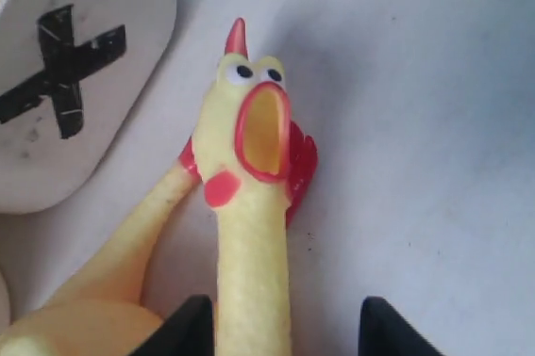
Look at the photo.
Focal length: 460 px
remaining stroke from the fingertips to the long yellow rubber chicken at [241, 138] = 56mm.
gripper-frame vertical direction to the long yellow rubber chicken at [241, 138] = Up.
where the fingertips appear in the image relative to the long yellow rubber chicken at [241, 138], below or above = Below.
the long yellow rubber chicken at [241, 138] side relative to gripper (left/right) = Left.
